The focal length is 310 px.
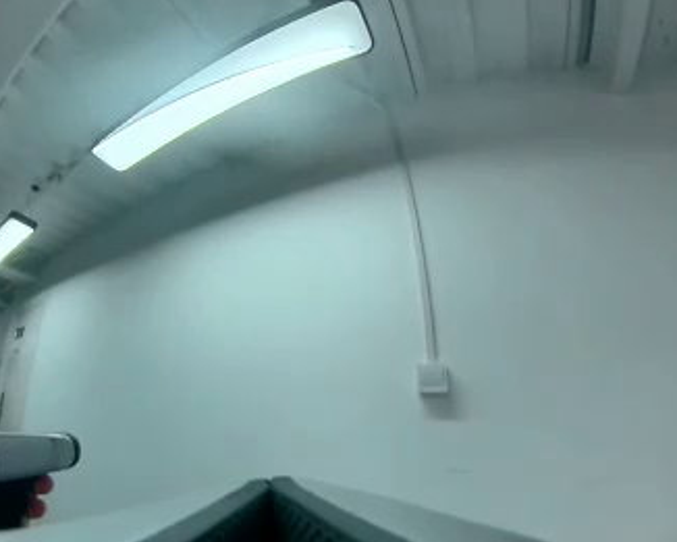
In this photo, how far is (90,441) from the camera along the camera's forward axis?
4.092 ft

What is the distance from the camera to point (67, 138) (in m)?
1.371

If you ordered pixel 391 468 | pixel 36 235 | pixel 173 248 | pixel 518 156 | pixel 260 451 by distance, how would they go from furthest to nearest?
pixel 36 235 → pixel 173 248 → pixel 518 156 → pixel 260 451 → pixel 391 468

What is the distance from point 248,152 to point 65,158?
119.9 centimetres

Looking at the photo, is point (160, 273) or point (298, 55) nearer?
point (298, 55)

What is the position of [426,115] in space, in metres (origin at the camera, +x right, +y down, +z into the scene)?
(0.419, -0.712, 1.415)

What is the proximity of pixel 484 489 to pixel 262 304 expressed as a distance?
3.340ft

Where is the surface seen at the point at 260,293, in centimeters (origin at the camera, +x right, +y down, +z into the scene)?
(-32.5, 9.3, 128.5)

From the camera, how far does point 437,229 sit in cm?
115.7

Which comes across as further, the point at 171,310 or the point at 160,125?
the point at 171,310

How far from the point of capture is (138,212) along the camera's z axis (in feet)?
6.468

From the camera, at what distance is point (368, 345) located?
3.432ft

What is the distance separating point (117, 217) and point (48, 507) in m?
2.264

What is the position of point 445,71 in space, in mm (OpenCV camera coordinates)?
(531, -939, 1401)

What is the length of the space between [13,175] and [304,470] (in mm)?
2618

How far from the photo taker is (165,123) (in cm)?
107.4

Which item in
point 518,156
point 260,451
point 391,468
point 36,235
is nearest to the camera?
point 391,468

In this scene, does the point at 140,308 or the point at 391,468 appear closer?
the point at 391,468

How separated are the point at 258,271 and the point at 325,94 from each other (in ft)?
3.083

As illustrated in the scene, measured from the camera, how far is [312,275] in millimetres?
1241

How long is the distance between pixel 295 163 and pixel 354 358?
102.8 centimetres

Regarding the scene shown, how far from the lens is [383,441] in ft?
2.928

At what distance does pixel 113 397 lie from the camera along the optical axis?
1.323 meters
